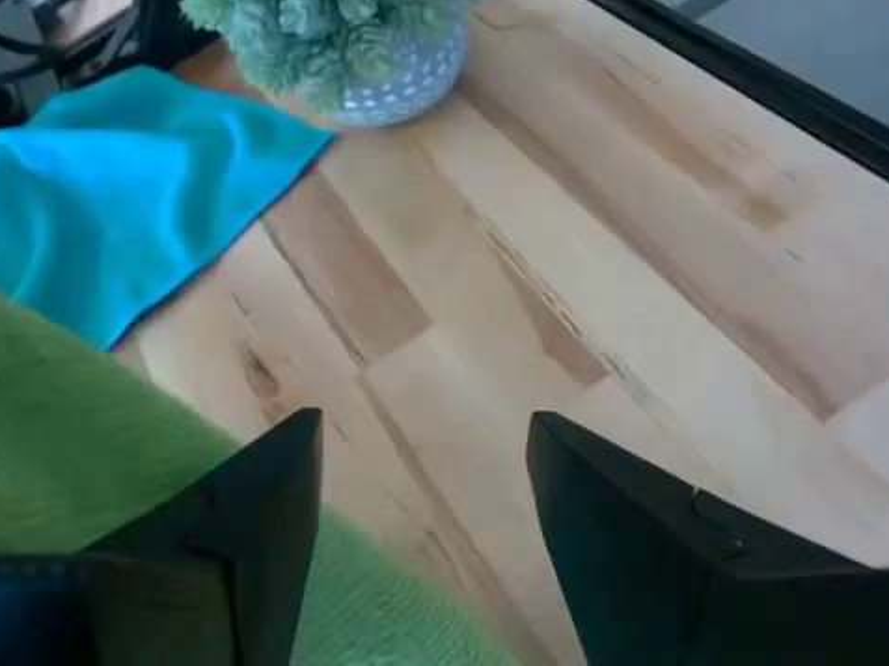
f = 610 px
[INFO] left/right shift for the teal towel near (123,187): left 0.165m
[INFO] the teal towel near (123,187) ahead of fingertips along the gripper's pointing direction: 0.268m
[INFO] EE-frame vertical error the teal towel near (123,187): up 0.016m
